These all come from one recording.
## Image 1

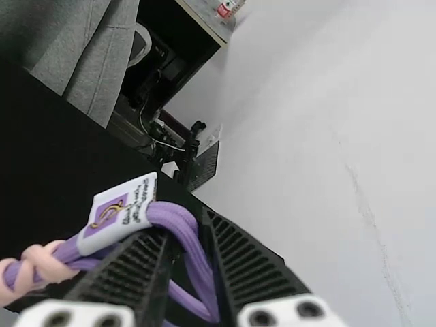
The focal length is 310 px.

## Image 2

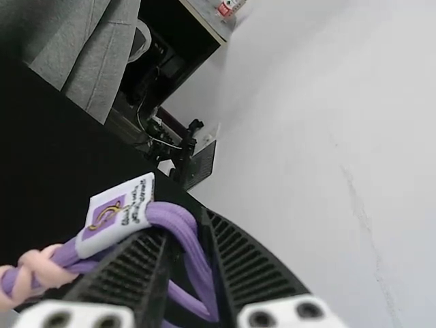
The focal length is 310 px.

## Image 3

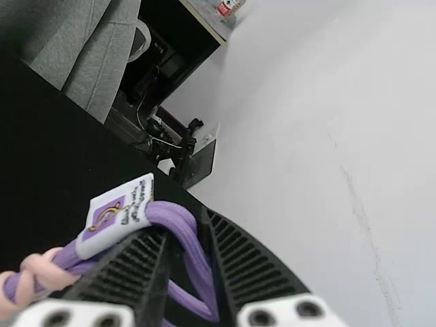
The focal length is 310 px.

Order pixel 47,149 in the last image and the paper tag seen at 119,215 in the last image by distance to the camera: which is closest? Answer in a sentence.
Depth-wise, of pixel 47,149 in the last image and the paper tag seen at 119,215 in the last image, the nearer is the paper tag seen at 119,215 in the last image.
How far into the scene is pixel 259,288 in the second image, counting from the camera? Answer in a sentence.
The camera sees pixel 259,288 in the second image at a depth of 8.7 cm.
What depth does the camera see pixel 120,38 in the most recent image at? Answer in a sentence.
Relative to the camera, pixel 120,38 in the most recent image sits at a depth of 60.5 cm.
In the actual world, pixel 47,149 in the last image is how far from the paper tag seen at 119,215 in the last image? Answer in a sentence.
Pixel 47,149 in the last image and the paper tag seen at 119,215 in the last image are 39.4 cm apart.
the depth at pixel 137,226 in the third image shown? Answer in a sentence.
The estimated depth of pixel 137,226 in the third image shown from the camera is 10.7 cm.
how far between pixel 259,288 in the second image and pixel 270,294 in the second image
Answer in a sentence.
The 3D distance between pixel 259,288 in the second image and pixel 270,294 in the second image comes to 0.3 cm.
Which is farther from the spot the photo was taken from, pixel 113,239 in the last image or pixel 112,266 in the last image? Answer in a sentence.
Measured from the camera, the farther of pixel 113,239 in the last image and pixel 112,266 in the last image is pixel 113,239 in the last image.
